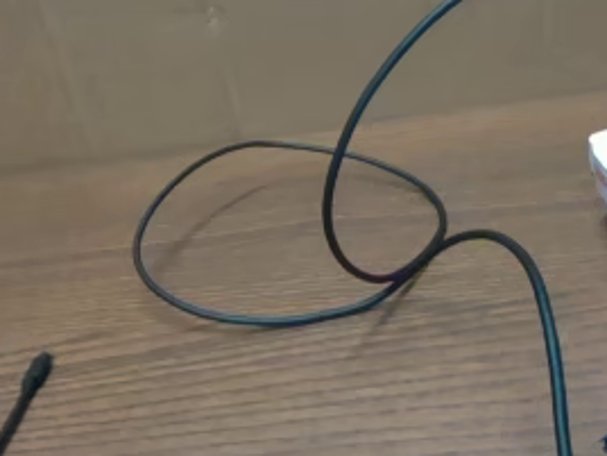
### Check the photo: how much farther is the spot at pixel (211, 248) than the spot at pixel (454, 448)?
18.1 cm.

### How much distance separates the camera from the spot at pixel (12, 302)?
49.7 cm.

### What's the camera depth reading for the spot at pixel (506, 307)?
39.2 cm.

### How much distance separates the camera from the spot at pixel (300, 155)?
60.0 cm.

